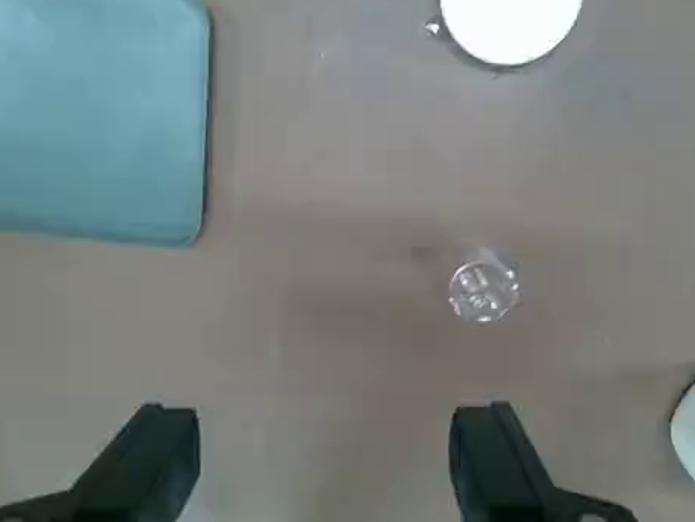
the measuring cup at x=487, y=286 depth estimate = 23.7 inches.
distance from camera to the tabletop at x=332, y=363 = 25.1 inches.
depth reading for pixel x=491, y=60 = 19.9 inches.
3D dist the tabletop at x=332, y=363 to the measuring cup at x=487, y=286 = 7.2 inches.
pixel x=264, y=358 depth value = 25.3 inches.
